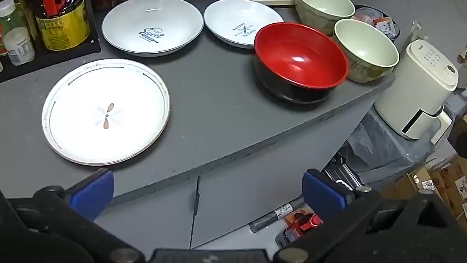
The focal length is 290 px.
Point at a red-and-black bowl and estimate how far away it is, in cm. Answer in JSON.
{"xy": [301, 65], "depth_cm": 52.3}
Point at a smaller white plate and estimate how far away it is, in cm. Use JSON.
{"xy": [146, 26], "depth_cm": 58.9}
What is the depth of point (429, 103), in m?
0.65
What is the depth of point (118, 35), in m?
0.54
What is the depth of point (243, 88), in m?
0.50
